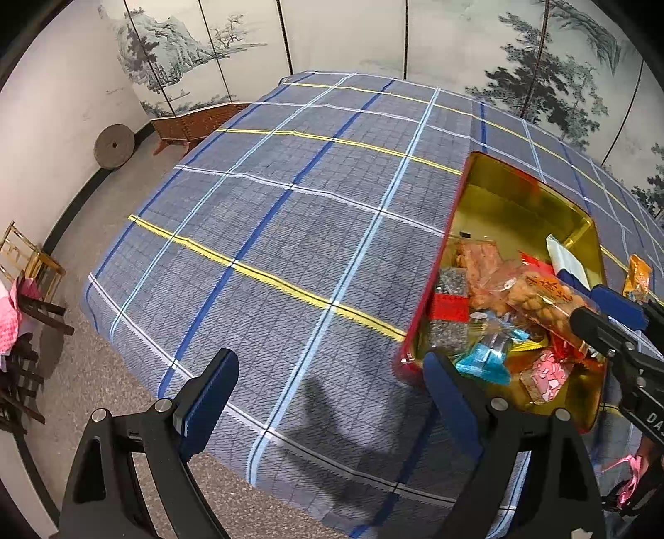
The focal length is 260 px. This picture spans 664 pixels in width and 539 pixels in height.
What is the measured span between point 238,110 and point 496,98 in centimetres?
133.2

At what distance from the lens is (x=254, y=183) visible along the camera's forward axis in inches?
11.02

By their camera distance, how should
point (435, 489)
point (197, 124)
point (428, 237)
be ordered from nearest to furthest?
point (435, 489) → point (428, 237) → point (197, 124)

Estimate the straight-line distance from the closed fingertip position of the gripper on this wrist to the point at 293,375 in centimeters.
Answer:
6.4

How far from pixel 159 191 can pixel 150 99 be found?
5.876 feet

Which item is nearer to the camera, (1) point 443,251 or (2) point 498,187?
(1) point 443,251

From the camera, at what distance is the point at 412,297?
0.199m

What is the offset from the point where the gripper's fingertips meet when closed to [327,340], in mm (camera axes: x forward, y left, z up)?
(57, 2, -9)

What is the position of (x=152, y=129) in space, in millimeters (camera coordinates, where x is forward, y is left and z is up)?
(1924, 1960, 1669)

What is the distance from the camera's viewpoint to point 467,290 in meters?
0.158

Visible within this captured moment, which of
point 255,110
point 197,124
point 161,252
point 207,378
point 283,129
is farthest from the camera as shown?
point 197,124

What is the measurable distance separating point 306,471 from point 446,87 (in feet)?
3.805

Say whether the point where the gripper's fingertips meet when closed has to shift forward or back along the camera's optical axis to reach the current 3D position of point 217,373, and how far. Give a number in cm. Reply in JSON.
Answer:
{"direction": "back", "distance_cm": 4.3}

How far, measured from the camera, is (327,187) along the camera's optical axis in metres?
0.264

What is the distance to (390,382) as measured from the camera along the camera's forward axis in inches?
6.64

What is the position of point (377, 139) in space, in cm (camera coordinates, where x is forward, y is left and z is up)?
(30.7, -6.3, 19.5)

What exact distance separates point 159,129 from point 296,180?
2084 millimetres

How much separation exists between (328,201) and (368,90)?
34.5 centimetres

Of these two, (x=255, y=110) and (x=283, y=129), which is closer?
(x=283, y=129)

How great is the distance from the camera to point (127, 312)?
0.212 meters

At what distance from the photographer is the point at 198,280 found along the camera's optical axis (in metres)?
0.223

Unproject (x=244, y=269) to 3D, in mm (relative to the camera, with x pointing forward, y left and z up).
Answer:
(223, 79, 11)

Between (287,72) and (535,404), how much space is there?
1329 millimetres

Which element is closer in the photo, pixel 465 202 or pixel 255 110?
pixel 465 202

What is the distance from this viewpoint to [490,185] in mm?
237

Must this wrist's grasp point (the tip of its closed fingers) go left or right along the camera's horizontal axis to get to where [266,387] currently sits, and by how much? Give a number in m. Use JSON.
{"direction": "left", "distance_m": 0.048}

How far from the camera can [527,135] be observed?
324 mm
